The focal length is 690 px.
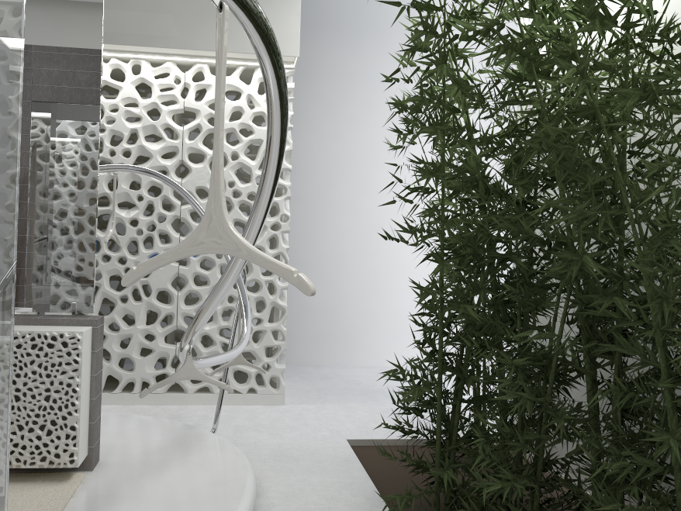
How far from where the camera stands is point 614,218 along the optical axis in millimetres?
3065

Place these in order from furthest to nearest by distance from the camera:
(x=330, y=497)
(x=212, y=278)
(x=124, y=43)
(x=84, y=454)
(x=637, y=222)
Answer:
1. (x=212, y=278)
2. (x=124, y=43)
3. (x=330, y=497)
4. (x=84, y=454)
5. (x=637, y=222)

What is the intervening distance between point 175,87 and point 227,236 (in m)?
5.26

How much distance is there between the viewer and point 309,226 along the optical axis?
8.66 m

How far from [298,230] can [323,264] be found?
0.54m

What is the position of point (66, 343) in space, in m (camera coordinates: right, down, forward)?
(-1.52, 0.49, 3.78)

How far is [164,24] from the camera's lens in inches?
227

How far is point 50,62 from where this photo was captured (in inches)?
153

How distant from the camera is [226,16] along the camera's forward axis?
4.35ft

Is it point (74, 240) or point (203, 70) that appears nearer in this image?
point (74, 240)

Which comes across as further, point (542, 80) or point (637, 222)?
point (542, 80)

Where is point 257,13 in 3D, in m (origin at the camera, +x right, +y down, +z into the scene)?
(-0.18, -0.51, 1.44)

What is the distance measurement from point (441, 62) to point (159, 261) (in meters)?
2.17

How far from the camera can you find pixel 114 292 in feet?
20.1

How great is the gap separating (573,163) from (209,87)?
4.35 metres

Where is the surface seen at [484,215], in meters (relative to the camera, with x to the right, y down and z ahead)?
(0.75, -0.21, 3.60)

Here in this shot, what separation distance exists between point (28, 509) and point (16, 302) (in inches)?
47.1

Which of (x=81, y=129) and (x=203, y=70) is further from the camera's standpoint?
(x=203, y=70)

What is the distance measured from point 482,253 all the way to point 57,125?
251 cm

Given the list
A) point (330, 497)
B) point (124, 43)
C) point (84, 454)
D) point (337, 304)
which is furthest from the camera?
point (337, 304)

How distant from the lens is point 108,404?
240 inches

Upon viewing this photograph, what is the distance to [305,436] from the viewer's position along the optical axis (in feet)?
17.4

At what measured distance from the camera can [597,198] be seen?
114 inches
